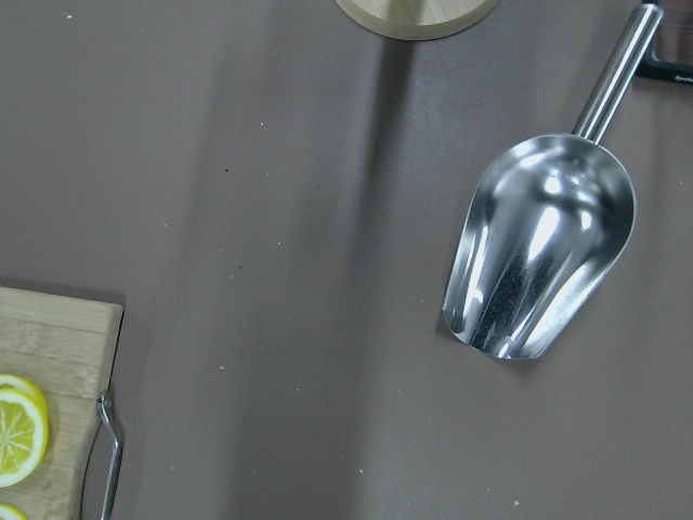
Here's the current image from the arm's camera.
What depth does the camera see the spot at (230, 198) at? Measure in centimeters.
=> Approximately 36.8 cm.
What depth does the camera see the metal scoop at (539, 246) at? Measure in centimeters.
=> I'd estimate 32.2 cm.
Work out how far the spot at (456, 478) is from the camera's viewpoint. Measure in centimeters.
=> Around 33.3 cm.
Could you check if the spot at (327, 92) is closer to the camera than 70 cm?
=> yep
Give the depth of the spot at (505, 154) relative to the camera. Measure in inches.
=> Somewhere near 12.5 in.
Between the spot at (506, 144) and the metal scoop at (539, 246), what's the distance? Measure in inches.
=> They're about 3.3 in apart.
